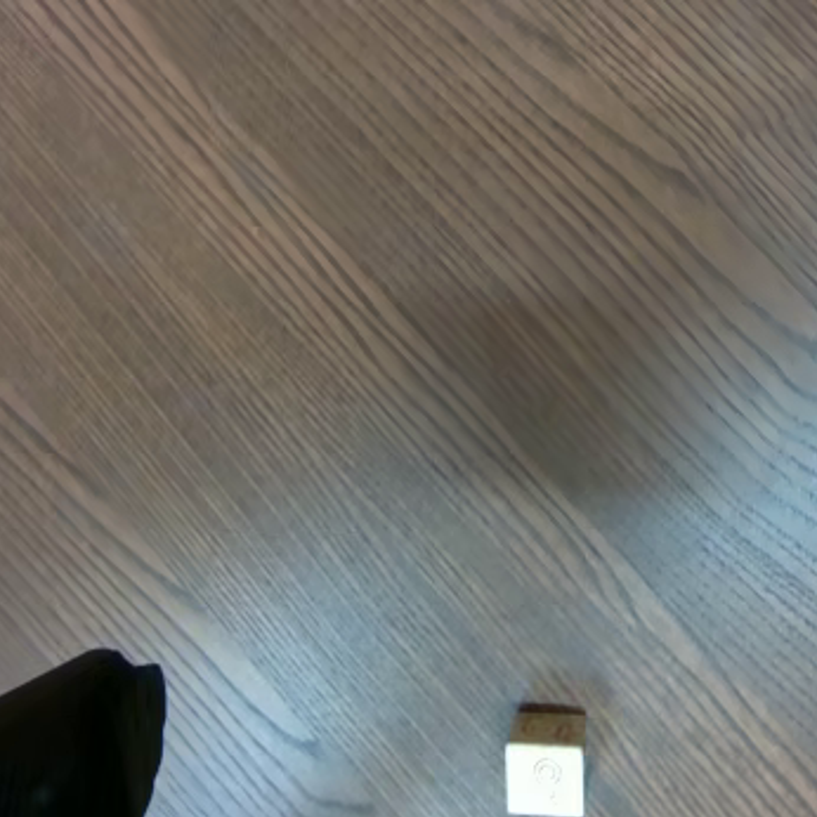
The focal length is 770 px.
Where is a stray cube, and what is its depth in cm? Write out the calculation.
Location: (544, 752)
Edge pixels: (506, 763), (582, 763)
Size in pixels = 582 - 506 = 76 px
Real size ≈ 3.0 cm
Depth = focal length × real size / size in pixels = 770 × 3.0 / 76 = 30.4 cm
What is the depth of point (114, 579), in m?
0.355
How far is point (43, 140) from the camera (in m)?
0.341
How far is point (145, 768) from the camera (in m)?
0.096
